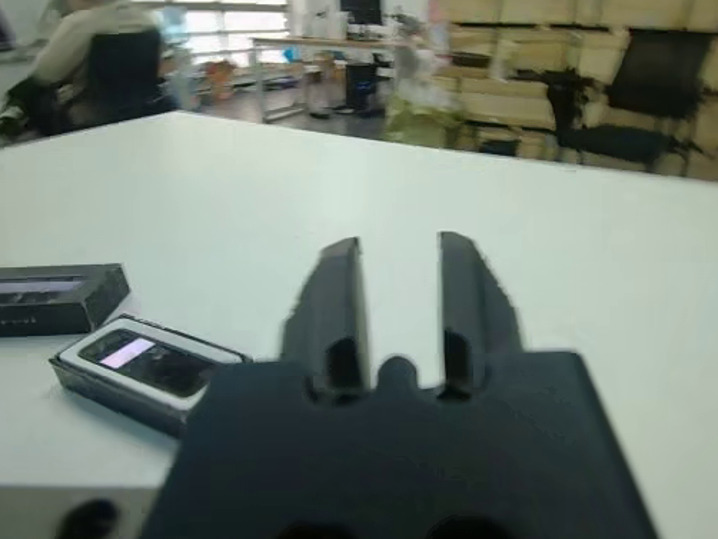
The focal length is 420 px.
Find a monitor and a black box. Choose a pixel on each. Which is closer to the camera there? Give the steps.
Monitor: pixel (359, 2), depth ~ 366.2 cm
Black box: pixel (60, 299), depth ~ 28.7 cm
Depths: 28.7 < 366.2
Closer to the camera: black box
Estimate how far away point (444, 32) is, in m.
2.822
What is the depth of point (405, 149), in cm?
75.9
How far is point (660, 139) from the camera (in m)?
2.012
